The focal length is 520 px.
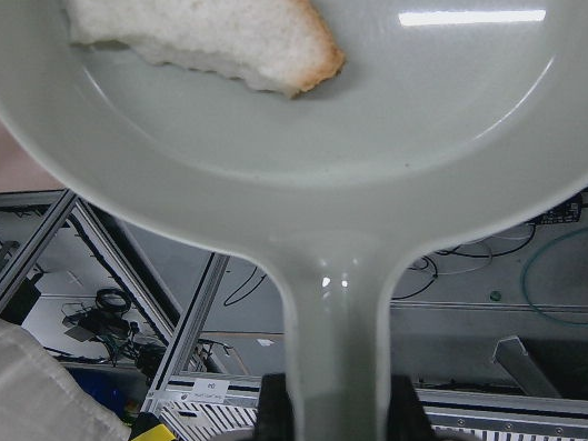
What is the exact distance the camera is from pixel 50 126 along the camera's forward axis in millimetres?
162

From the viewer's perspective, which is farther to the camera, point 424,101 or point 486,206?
point 424,101

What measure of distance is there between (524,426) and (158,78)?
908 millimetres

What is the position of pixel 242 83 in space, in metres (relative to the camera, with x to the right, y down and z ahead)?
(-0.020, -0.052, 0.198)

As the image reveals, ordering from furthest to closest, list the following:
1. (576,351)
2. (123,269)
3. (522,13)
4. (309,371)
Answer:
(123,269) → (576,351) → (522,13) → (309,371)

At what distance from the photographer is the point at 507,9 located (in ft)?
0.62

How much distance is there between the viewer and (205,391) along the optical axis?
3.526 ft

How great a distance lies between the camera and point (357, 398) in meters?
0.14

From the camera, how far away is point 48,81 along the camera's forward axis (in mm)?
174

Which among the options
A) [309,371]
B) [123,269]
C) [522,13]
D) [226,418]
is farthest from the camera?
[123,269]

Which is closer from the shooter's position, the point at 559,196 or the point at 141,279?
the point at 559,196

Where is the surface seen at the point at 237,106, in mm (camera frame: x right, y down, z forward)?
(-22, -44, 198)

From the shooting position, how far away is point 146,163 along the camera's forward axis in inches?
7.13

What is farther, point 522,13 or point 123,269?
point 123,269

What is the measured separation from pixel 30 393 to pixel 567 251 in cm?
162.1

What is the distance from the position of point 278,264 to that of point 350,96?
8.0 centimetres

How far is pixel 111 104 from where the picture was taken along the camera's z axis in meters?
0.19

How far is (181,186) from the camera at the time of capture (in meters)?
0.18

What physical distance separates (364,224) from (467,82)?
74mm

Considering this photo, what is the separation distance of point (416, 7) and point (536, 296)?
1.61 metres

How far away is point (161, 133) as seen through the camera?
0.19 metres

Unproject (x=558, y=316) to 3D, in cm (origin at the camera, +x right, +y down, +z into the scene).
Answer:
(84.6, 30.6, 164.3)

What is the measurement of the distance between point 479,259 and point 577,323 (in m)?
0.43
